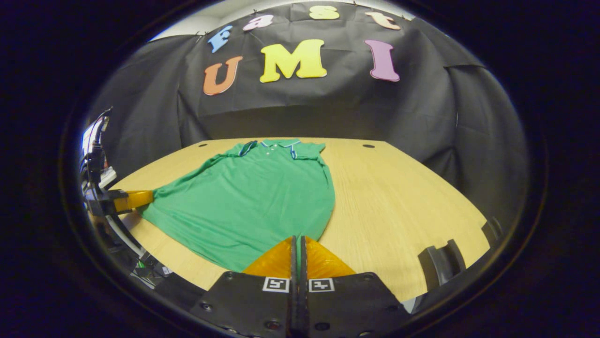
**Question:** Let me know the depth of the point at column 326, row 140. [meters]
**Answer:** 0.684

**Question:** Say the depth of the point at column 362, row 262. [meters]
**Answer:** 0.142

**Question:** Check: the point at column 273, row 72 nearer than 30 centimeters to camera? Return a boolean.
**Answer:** False

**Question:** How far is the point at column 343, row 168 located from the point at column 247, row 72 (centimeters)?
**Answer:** 78.4

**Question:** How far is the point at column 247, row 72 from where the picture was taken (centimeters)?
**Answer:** 61.9

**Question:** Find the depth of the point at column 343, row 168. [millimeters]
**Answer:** 390

